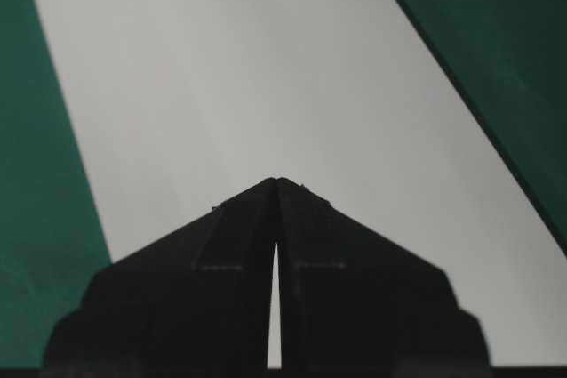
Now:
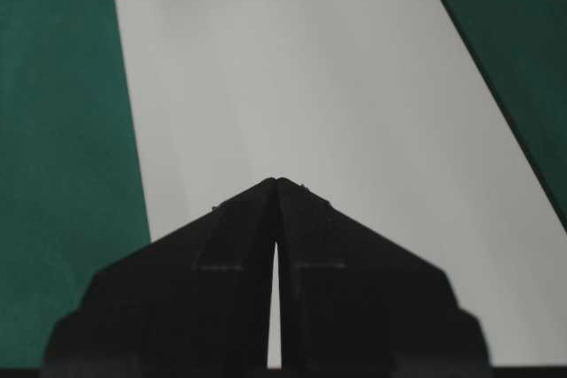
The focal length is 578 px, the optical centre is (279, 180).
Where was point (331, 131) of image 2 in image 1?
[270, 104]
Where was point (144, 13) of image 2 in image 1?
[69, 9]
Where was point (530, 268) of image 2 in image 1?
[477, 211]
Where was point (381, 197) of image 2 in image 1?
[327, 163]
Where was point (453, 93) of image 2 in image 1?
[386, 51]
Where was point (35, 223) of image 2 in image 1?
out of view
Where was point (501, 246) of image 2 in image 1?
[448, 195]
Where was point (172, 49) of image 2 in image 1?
[103, 42]
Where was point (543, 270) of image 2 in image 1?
[490, 212]
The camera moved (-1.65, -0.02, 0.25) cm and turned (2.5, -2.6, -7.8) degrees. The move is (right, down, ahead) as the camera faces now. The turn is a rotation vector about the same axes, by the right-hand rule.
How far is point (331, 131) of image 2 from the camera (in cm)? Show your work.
Same point in image 1: (270, 104)
Lens distortion: small
Without the rotation = (270, 104) rotated by (-2.5, 2.6, 7.8) degrees = (305, 131)
Parallax in x = 305 - 331 = -26 px
Pixels from centre = 305 - 279 = 26 px
Depth = (focal length · move right - pixels from centre · move ahead) / parallax = (578 · (-1.65) - 26 · 0.25) / (-26) = (-953.7 - 6.5) / (-26) = -960.2 / (-26) = 36.9 cm
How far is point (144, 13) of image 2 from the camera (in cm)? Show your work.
Same point in image 1: (69, 9)
Lens distortion: small
Without the rotation = (69, 9) rotated by (-2.5, 2.6, 7.8) degrees = (123, 14)
Parallax in x = 123 - 144 = -21 px
Pixels from centre = 123 - 279 = -156 px
Depth = (focal length · move right - pixels from centre · move ahead) / parallax = (578 · (-1.65) - (-156) · 0.25) / (-21) = (-953.7 - (-39)) / (-21) = -914.7 / (-21) = 43.6 cm
